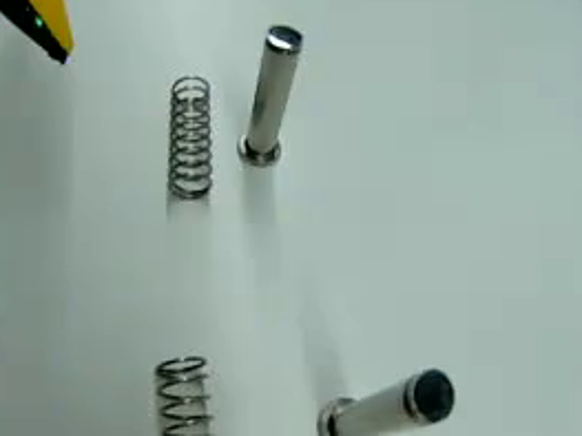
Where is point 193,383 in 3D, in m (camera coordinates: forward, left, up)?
(0.133, 0.029, -0.050)

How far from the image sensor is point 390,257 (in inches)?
6.74

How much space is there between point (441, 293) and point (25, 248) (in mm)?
152

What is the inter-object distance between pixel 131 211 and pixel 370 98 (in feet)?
0.401

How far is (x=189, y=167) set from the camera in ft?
0.555

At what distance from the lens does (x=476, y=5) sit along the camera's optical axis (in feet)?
0.983

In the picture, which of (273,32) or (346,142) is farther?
(346,142)

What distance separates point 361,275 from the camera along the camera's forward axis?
6.48 inches

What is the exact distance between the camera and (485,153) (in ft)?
0.703

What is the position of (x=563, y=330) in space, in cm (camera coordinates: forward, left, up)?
(17.5, -12.2, -4.3)

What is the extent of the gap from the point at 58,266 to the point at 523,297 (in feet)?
0.593

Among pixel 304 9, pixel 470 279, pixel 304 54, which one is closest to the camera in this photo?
pixel 470 279

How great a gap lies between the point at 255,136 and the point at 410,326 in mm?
87

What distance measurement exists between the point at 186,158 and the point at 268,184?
0.106 feet

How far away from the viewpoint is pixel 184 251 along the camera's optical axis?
6.09 inches

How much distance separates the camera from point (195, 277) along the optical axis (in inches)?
5.92

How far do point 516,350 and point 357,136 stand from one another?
110 mm

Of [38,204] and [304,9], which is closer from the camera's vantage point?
[38,204]

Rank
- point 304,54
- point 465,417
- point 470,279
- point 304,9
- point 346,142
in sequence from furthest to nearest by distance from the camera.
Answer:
point 304,9 > point 304,54 > point 346,142 > point 470,279 > point 465,417

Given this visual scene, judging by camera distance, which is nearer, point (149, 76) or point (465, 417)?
point (465, 417)

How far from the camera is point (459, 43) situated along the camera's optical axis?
0.860ft

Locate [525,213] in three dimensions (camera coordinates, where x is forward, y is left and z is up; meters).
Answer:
(0.201, -0.112, 0.005)

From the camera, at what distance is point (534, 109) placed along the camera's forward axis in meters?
0.248
